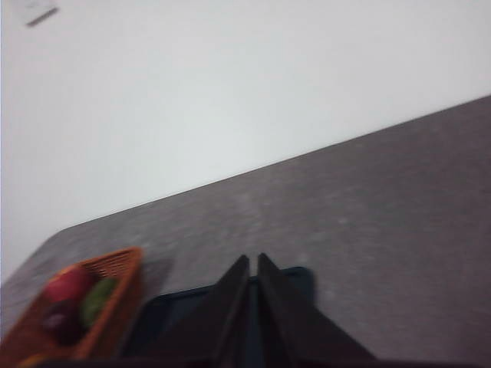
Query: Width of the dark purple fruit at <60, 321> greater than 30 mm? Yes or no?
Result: yes
